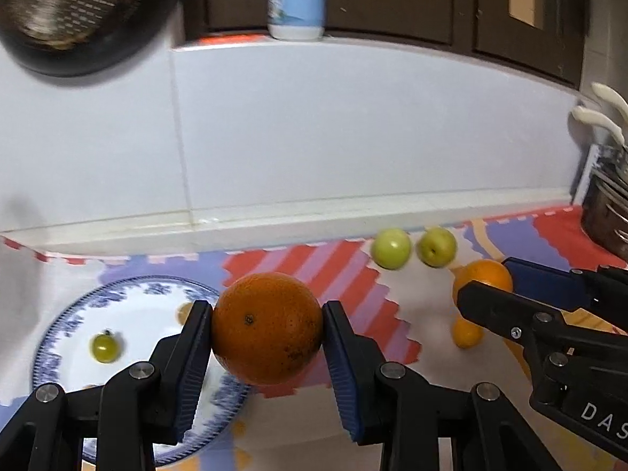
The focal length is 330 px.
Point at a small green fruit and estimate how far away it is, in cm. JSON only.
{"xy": [393, 246], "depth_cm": 35.9}
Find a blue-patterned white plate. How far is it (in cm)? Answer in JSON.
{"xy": [141, 309], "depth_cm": 32.0}
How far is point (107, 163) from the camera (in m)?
0.33
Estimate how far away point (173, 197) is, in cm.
36.9
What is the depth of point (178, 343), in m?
0.09
